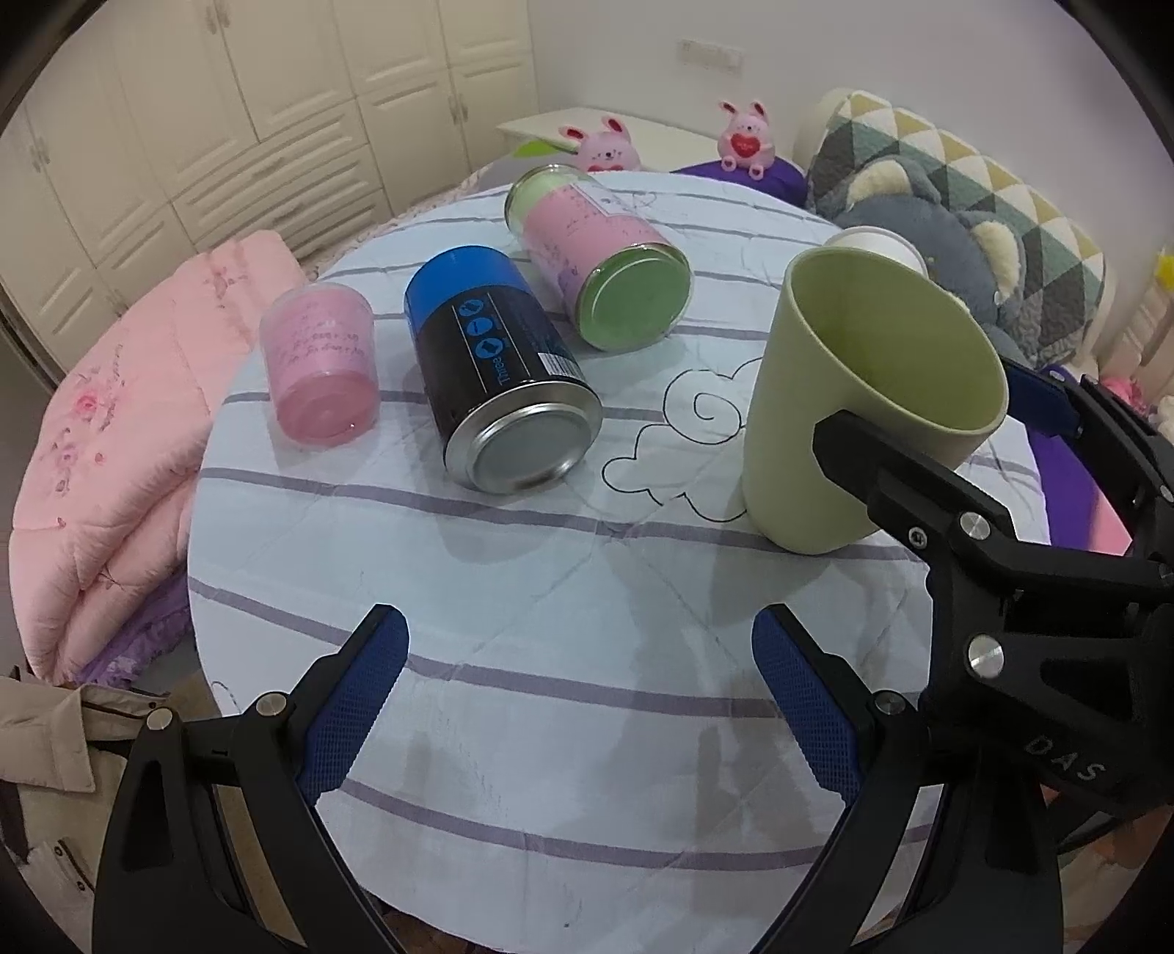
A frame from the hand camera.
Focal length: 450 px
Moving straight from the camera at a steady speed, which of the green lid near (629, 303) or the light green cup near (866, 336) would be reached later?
the green lid
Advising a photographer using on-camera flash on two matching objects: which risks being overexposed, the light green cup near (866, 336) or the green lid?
the light green cup
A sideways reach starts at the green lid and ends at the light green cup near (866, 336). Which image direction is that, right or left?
right
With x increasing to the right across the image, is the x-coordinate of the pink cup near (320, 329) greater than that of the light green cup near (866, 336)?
no
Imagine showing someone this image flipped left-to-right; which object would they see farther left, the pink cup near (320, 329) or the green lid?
the green lid
